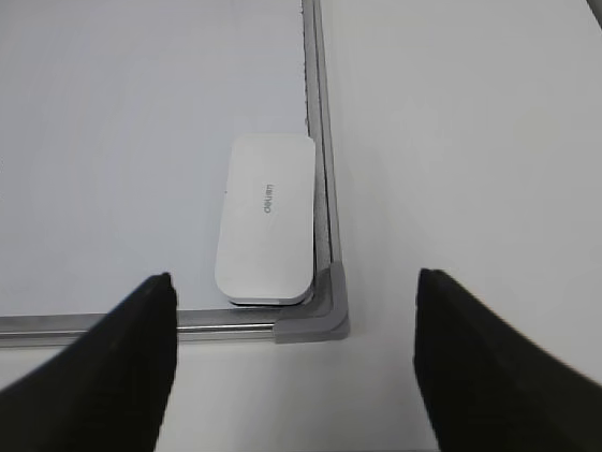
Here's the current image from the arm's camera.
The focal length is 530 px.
**Check which of the spot at (554,300) and the spot at (542,397) is farther from the camera.**
the spot at (554,300)

**The spot at (494,360) is how far from the camera?**
approximately 8.3 cm

**Tell me how far into the scene the spot at (93,127) sits, measured from the camera.**
approximately 44.3 cm

**What depth does the camera see the spot at (427,321) at?**
approximately 11.0 cm

**For this image, determine the depth of the spot at (33,446).**
approximately 6.3 cm

**Is the camera more than 3 cm away from the spot at (98,445)? Reply YES or NO.**
YES

**Quick check: how far is the spot at (554,300) from the spot at (33,446)?**
approximately 35.1 cm

